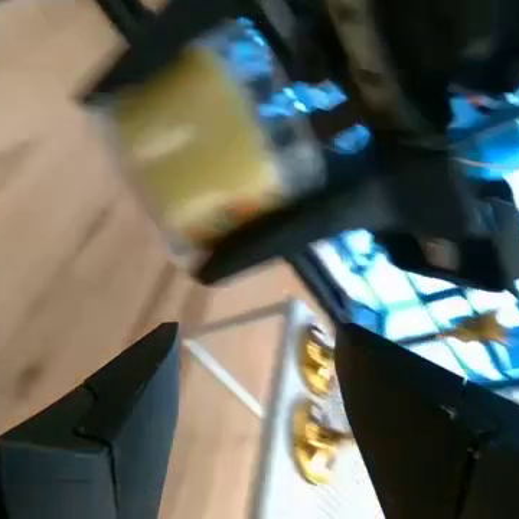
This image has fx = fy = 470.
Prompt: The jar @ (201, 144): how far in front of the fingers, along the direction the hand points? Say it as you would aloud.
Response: two centimetres

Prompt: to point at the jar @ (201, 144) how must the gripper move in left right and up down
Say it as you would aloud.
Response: two centimetres left, then four centimetres up

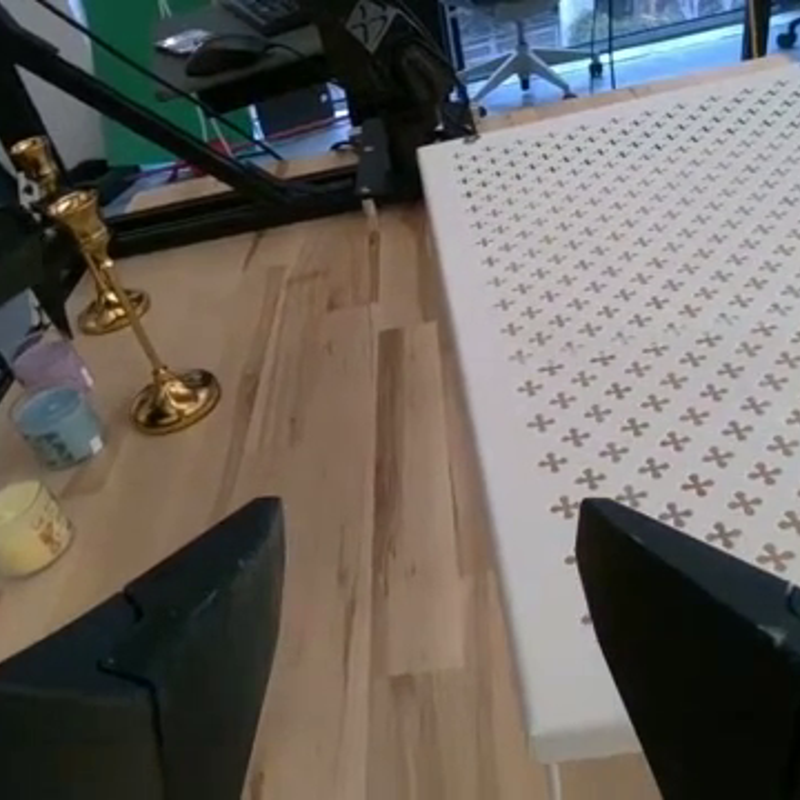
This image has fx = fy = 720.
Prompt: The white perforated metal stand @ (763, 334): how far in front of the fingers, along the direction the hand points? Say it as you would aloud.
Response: eleven centimetres

